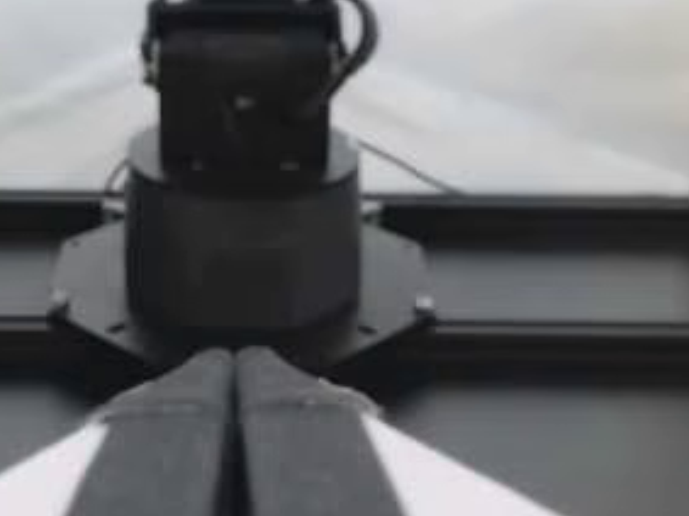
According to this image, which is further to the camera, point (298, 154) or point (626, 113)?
point (626, 113)

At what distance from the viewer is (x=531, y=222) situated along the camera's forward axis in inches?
35.60

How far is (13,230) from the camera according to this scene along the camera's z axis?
0.889 meters

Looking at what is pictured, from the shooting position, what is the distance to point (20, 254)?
864 mm

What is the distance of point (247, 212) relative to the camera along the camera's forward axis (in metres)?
0.689

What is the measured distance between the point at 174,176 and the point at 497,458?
19.1cm

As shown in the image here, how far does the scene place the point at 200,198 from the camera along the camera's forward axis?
0.688 m

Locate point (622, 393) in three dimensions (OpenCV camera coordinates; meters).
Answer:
(0.131, 0.064, 0.746)

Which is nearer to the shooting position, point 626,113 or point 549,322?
point 549,322

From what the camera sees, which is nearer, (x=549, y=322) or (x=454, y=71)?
(x=549, y=322)

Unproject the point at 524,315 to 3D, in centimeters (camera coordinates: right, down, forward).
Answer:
(9.3, 3.0, 81.6)

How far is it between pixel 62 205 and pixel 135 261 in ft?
0.565

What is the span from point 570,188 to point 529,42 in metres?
0.097

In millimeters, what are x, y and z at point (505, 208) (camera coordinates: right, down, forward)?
(92, -29, 903)

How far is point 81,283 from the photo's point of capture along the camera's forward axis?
0.772 m

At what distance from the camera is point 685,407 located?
0.736 meters

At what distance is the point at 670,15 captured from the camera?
927 millimetres

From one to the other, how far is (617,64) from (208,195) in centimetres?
34.8

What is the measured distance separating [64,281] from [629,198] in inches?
13.44

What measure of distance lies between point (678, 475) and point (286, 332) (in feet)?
0.608

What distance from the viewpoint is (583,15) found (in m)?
0.928
